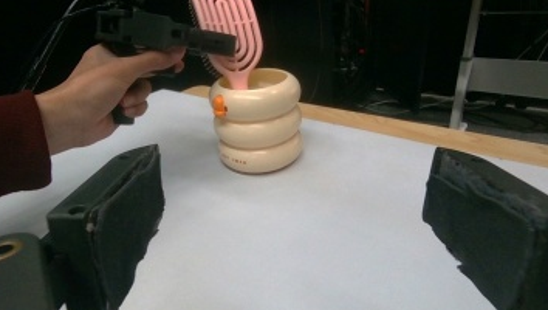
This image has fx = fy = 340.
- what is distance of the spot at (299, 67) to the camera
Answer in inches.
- Looks like 64.5in.
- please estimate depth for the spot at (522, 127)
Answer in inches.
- Somewhere near 66.2in.
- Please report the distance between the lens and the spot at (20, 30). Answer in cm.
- The spot at (20, 30) sits about 74.5cm away.
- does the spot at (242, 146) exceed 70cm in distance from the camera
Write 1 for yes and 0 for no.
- 0
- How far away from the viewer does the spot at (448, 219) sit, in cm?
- 8.9cm, roughly.
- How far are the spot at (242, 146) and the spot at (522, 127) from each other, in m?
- Somewhere around 1.814m.
